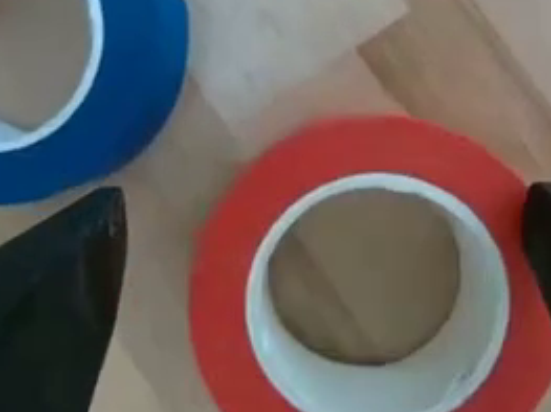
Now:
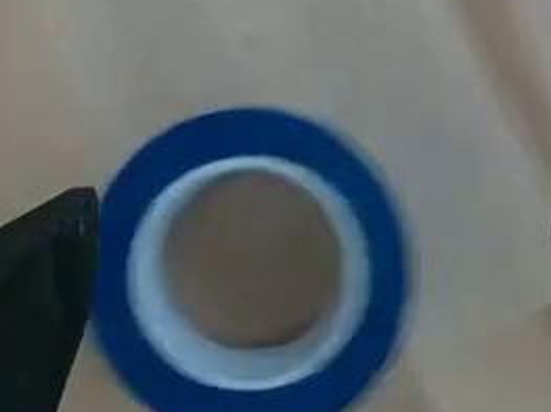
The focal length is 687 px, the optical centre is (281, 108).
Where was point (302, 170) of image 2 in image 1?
out of view
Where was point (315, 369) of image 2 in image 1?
[67, 120]
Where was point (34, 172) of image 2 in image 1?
out of view
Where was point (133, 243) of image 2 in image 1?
out of view
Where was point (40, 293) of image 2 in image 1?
on the gripper
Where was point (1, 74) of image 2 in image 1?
out of view
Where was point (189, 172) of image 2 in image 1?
out of view
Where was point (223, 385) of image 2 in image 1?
out of view
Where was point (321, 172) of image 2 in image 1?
out of view
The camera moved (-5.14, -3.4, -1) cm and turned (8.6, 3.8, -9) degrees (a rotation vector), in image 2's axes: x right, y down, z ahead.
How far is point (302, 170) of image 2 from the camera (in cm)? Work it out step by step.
In image 1: out of view, so can't triangulate
Depth by eye: about 12.7 cm
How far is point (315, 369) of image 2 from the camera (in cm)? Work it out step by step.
In image 1: (67, 120)
Lens distortion: small
Corrected for the turn = (67, 120) rotated by (-8.6, -3.8, 9) degrees = (6, 187)
Shift in x = 6 - 315 = -309 px
Pixels from centre = 6 - 281 = -275 px
Depth = (focal length * move right - pixels from centre * move ahead) / shift = (687 * (-5.14) - (-275) * (-1)) / (-309) = (-3531.18 - 275) / (-309) = -3806.18 / (-309) = 12.3 cm
